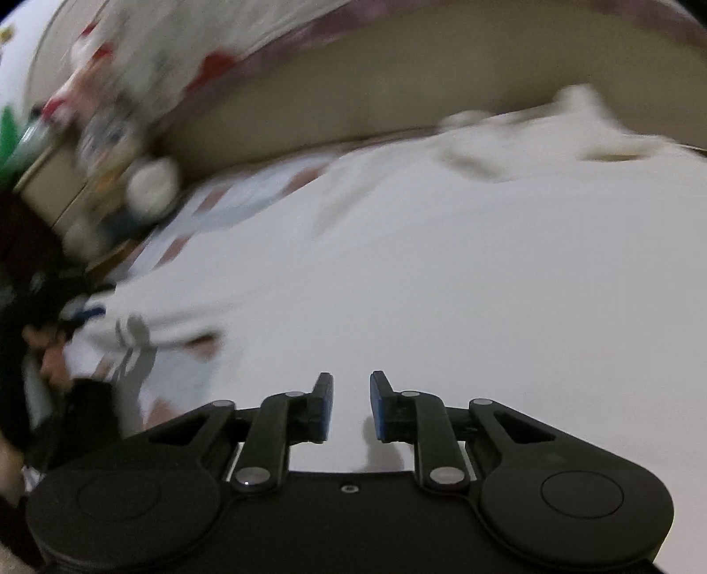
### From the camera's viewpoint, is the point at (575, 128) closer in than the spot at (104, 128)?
Yes.

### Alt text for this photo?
A black two-jawed gripper faces a large white cloth spread over a patterned surface.

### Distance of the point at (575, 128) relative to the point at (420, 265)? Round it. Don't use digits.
Ten inches.

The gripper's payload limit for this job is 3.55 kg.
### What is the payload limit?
The payload limit is 3.55 kg.

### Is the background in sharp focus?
No, the background is blurry.

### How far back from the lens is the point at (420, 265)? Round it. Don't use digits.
Ten inches.

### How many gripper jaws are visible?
Two gripper jaws are visible.

